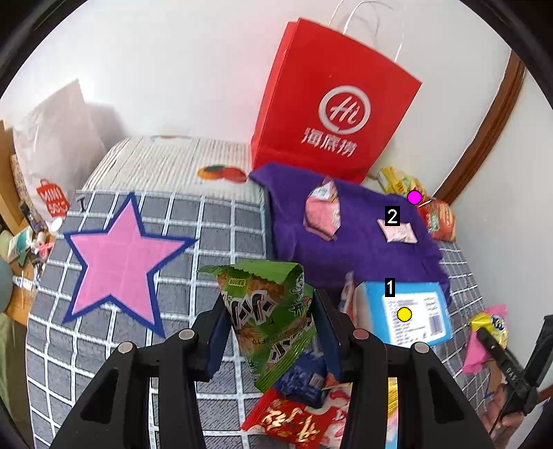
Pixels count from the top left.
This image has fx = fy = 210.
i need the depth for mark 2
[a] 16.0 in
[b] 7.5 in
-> [a] 16.0 in
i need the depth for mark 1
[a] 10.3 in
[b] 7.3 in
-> [b] 7.3 in
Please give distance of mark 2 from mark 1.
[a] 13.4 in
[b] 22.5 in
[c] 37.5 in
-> [a] 13.4 in
